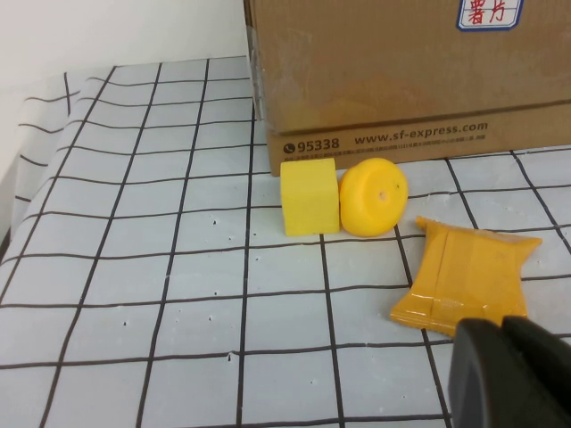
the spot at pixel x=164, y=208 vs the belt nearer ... Not found.
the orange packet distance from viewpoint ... 285 mm.
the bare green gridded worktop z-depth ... Not in the image.
